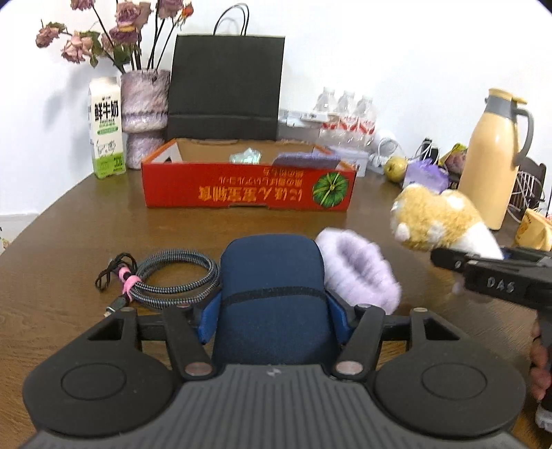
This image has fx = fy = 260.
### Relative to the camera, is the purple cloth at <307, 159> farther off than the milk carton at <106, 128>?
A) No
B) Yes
A)

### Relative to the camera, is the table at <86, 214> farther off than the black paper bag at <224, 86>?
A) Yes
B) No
B)

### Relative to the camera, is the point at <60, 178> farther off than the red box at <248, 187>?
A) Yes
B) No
A)

